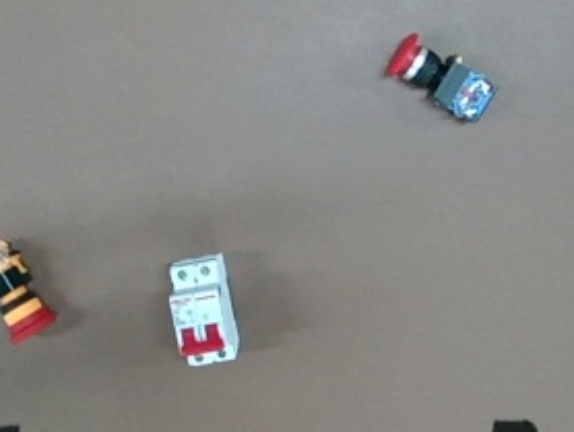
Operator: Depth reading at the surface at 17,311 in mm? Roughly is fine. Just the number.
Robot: 623
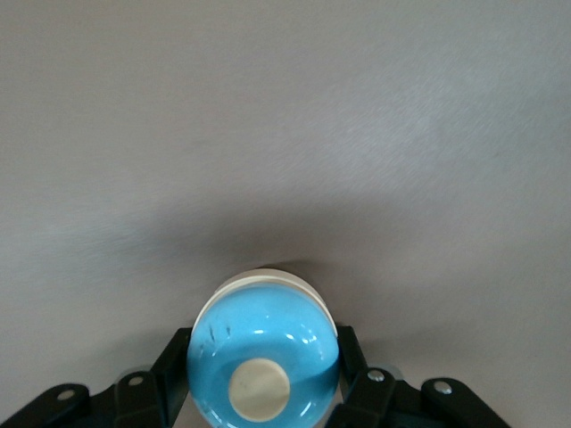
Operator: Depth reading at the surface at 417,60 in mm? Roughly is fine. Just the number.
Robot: 145
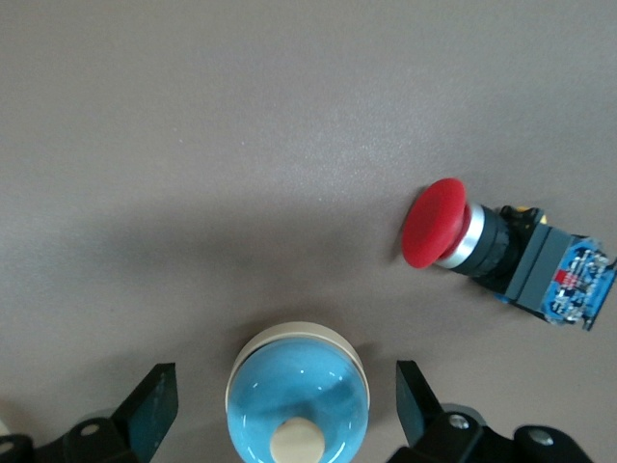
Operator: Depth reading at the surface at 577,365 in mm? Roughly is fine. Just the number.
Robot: 176
